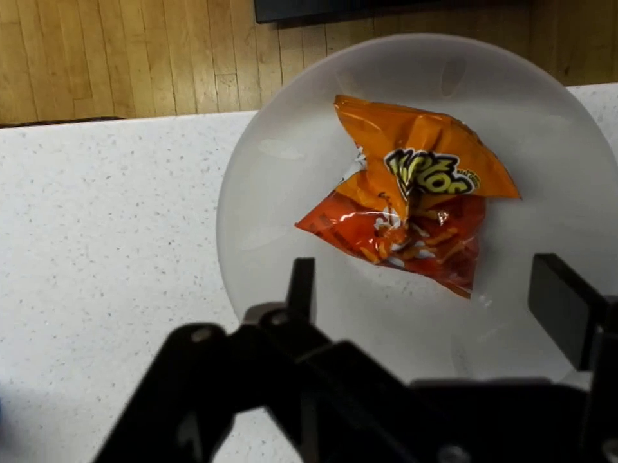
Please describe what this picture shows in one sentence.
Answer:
A shiny orange and red packet lies on a white, round dish on a speckled white surface, with black gripper parts in the foreground and a wooden floor beyond.
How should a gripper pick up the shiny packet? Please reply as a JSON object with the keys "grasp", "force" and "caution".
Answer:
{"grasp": "pinch the packet from opposite sides", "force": "gentle", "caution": "avoid crushing the contents or tearing the wrapper"}
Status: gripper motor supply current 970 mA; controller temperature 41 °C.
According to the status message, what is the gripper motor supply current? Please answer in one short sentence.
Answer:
The gripper motor supply current is 970 mA.
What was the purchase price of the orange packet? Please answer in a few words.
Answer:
The photo cannot show that.
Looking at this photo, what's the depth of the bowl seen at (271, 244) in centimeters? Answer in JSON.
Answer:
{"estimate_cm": 28}
